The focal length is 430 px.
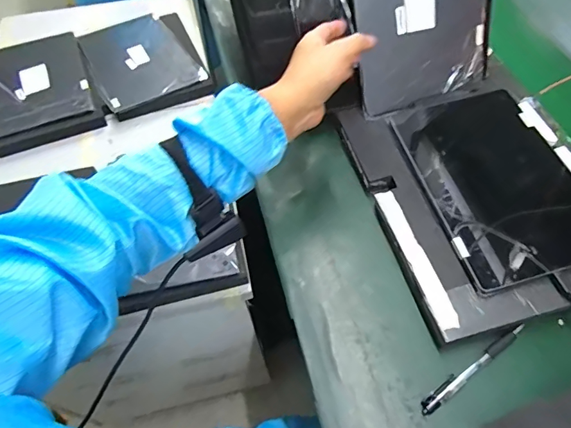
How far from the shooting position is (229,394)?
1036mm

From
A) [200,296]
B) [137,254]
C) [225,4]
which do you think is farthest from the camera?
[225,4]

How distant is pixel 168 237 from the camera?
399 millimetres

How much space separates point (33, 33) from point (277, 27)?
0.62 meters

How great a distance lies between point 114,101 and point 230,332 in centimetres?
44.4

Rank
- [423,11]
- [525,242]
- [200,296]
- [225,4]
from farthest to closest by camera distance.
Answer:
1. [225,4]
2. [200,296]
3. [423,11]
4. [525,242]

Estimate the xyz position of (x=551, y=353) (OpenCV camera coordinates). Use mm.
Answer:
(256, 134, 397)

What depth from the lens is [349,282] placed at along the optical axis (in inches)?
18.61

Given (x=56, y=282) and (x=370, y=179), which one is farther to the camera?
(x=370, y=179)

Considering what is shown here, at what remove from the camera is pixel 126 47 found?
33.96 inches

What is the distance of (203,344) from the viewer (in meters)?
0.74

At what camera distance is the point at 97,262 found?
0.34 metres

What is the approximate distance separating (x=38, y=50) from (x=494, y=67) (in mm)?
821

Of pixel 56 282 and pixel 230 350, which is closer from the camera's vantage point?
pixel 56 282

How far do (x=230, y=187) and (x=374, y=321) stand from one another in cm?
20.4

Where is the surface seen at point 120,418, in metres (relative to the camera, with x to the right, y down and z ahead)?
(-0.344, 0.430, 0.927)

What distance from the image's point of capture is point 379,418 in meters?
0.39

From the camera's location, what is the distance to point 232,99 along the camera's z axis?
1.331ft

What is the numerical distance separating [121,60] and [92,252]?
619 mm

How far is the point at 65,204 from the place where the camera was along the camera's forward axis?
1.121ft

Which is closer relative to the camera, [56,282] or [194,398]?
[56,282]

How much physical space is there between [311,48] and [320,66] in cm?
3.3

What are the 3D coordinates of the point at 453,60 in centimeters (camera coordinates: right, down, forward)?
(22.1, -20.1, 55.3)
